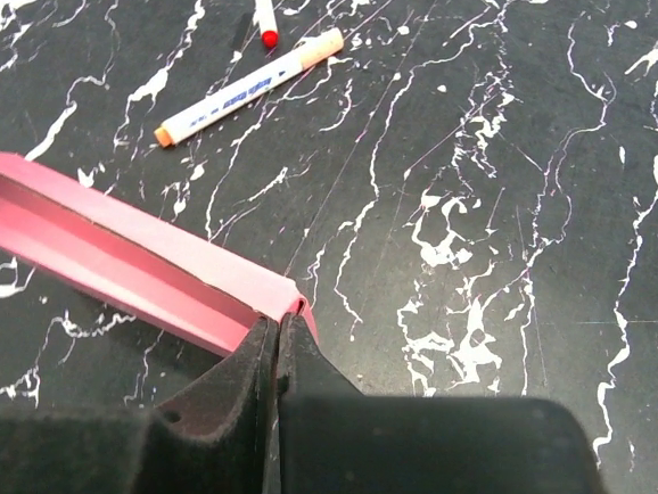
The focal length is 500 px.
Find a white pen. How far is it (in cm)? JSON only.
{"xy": [325, 46], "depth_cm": 28.6}
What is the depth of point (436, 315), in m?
0.234
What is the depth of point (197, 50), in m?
0.299
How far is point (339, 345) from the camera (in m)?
0.230
